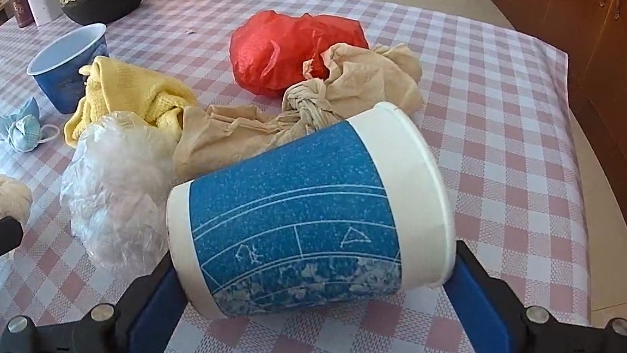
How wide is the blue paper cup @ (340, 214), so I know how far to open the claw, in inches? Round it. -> 2 in
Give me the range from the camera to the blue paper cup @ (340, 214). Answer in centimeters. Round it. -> 9 cm
